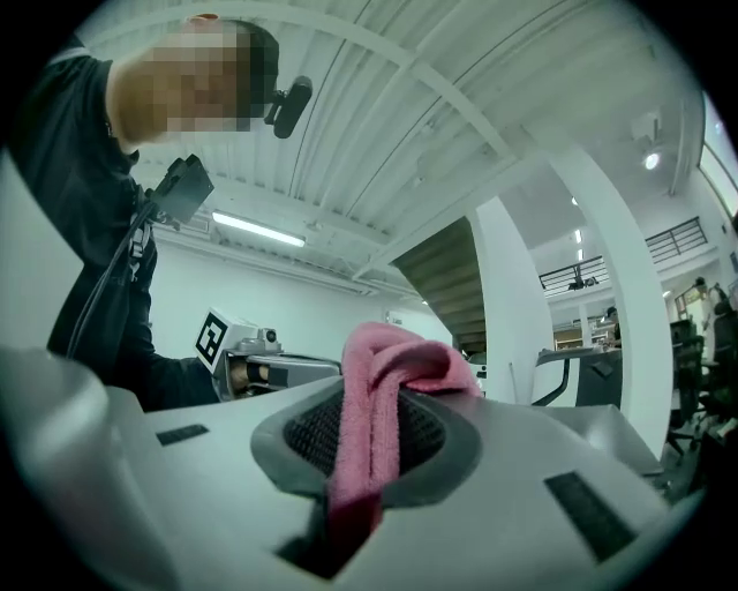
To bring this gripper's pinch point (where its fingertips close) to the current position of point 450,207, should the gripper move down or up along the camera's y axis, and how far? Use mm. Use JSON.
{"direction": "up", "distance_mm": 868}

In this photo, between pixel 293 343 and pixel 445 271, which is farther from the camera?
pixel 293 343

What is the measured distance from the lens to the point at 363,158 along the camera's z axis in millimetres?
1371

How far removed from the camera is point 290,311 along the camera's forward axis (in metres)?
3.119

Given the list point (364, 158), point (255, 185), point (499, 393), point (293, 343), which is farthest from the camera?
point (293, 343)

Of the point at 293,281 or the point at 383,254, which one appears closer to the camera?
the point at 383,254

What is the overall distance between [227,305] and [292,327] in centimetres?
124.5

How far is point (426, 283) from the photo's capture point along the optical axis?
2.743 m

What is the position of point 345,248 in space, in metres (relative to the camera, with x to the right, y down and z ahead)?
(-0.328, -0.714, 2.825)

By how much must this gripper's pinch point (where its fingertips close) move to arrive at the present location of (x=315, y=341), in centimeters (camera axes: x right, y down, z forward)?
(-94.7, 89.9, 308.8)

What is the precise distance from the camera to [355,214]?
2106mm

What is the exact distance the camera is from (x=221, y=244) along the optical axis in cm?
272.0

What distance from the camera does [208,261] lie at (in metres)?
2.569

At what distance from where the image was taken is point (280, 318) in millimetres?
3006

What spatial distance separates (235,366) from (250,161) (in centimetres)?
210.7

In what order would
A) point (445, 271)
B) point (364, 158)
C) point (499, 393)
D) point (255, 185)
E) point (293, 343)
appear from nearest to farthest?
point (499, 393)
point (364, 158)
point (255, 185)
point (445, 271)
point (293, 343)

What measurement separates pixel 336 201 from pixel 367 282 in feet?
5.536

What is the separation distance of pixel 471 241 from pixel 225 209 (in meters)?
3.371

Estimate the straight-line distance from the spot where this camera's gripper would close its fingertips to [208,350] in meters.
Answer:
0.227

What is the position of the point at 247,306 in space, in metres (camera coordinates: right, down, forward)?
(-2.119, 0.268, 2.771)

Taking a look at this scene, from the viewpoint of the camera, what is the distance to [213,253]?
2.466 meters

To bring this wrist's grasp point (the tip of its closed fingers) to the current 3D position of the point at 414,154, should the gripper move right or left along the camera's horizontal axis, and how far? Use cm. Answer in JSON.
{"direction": "right", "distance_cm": 44.5}

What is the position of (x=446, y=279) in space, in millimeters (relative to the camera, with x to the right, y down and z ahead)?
(1235, -177, 2470)

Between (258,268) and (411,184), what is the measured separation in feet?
9.551

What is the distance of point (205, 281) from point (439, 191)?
3.872m

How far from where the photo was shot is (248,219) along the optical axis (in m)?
1.768

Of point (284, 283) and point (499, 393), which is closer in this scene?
point (499, 393)
